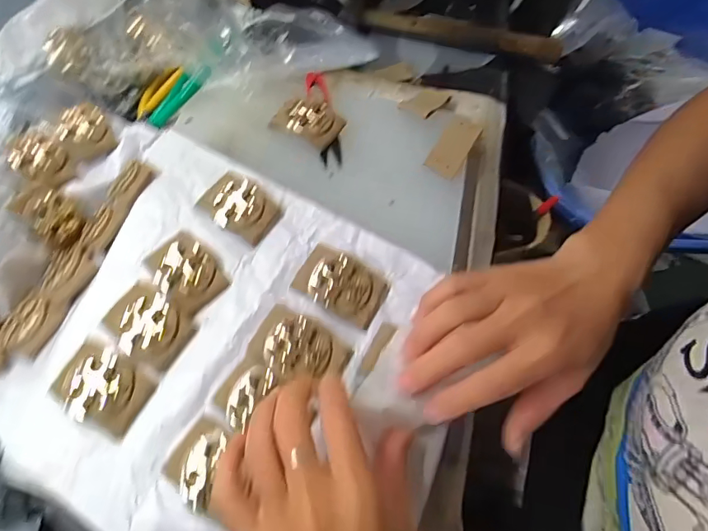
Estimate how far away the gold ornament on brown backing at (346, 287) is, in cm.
33.9
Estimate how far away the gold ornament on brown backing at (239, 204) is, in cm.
37.0
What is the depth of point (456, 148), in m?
0.394
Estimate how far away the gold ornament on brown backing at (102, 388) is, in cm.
30.8
